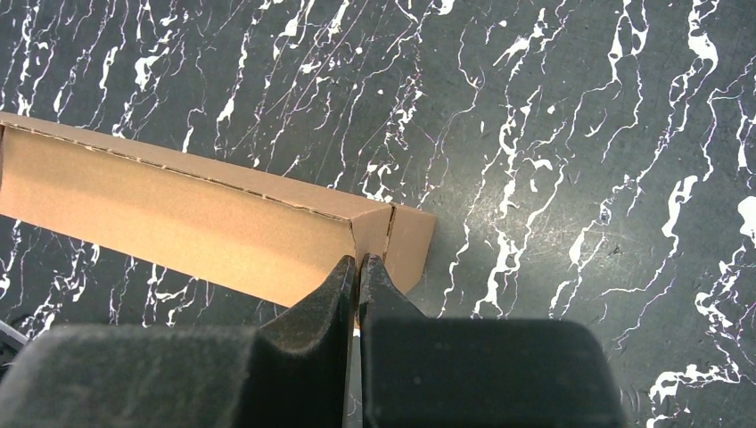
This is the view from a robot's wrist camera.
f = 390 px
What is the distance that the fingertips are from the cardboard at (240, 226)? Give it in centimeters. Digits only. 8.0
